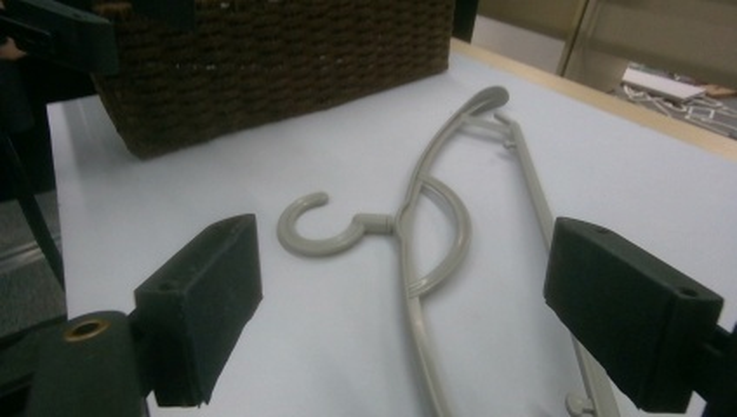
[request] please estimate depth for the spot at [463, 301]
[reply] approx. 0.225 meters
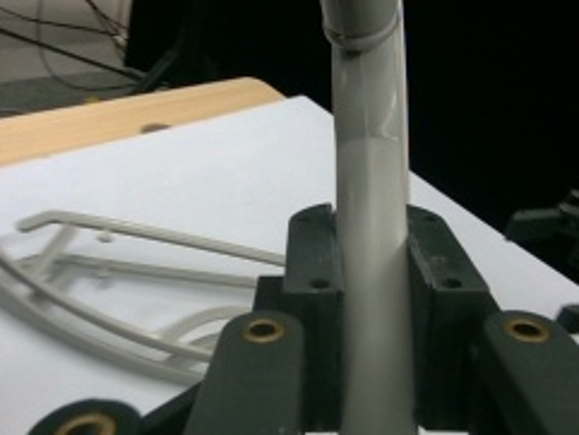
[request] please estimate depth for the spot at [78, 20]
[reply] approx. 2.062 meters
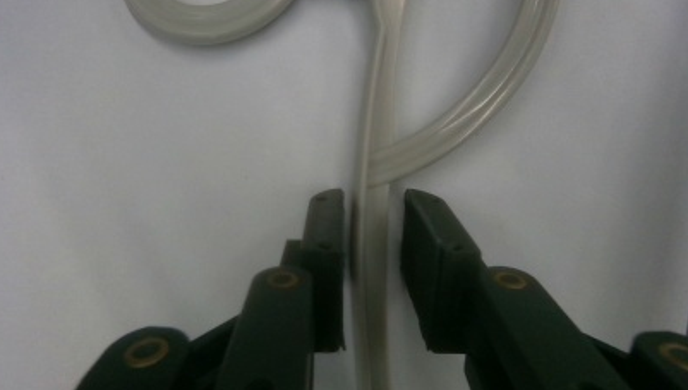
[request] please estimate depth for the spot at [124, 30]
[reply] approx. 0.119 meters
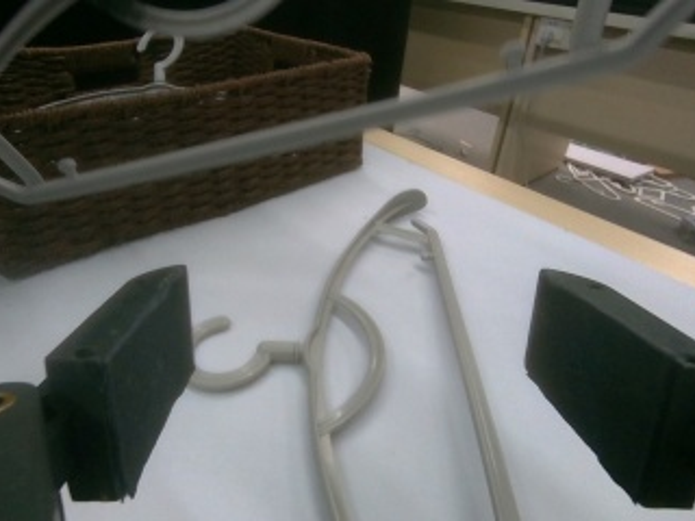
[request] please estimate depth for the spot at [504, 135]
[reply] approx. 1.855 meters
